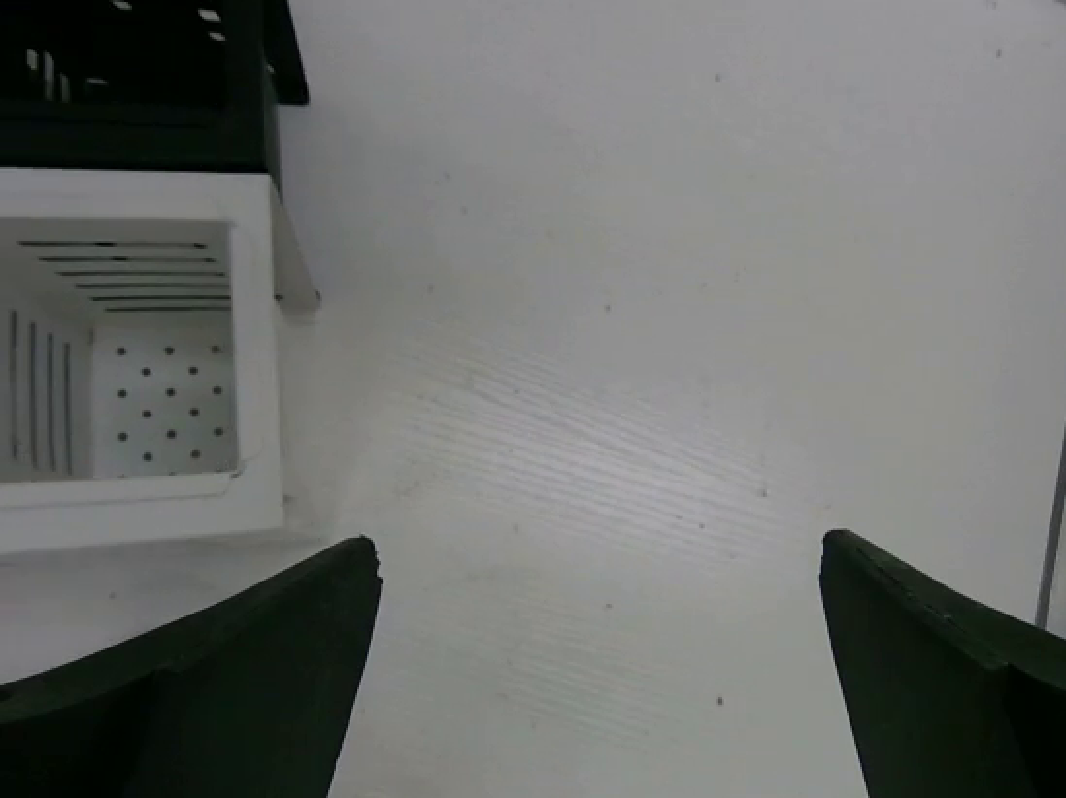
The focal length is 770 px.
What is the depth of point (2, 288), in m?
0.24
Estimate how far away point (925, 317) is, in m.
0.44
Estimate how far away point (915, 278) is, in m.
0.44
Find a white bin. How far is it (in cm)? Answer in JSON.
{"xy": [144, 280], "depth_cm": 26.2}
